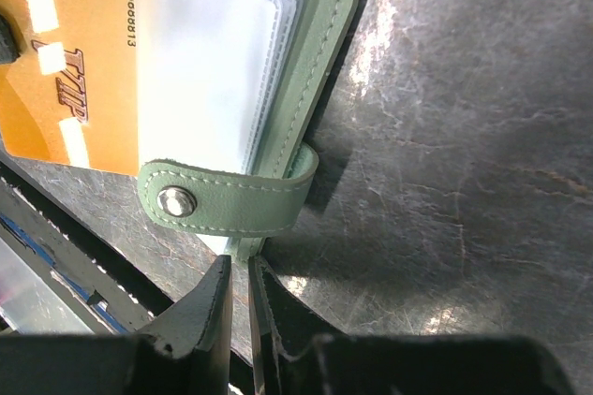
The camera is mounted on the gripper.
> Whether the orange-gold card is to the gripper's right.
No.
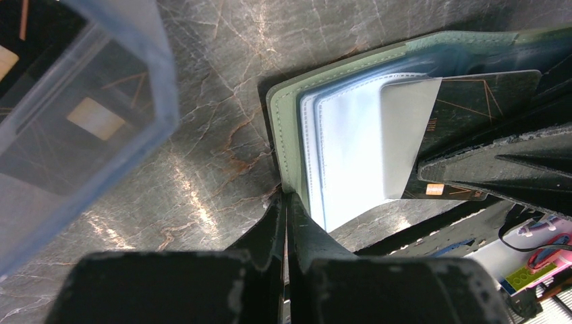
> Whether the thin dark credit card seen at 481,99 is to the gripper's right.
Yes.
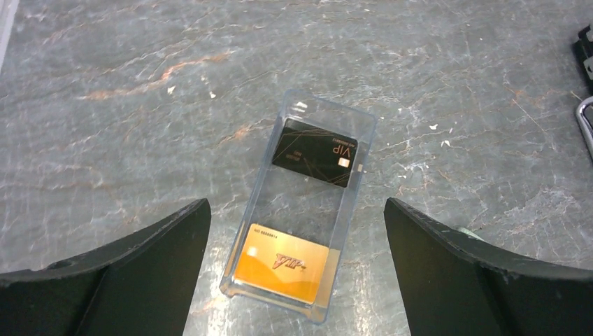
> Whether the orange-gold card seen at 280,264 is to the gripper's right.
No.
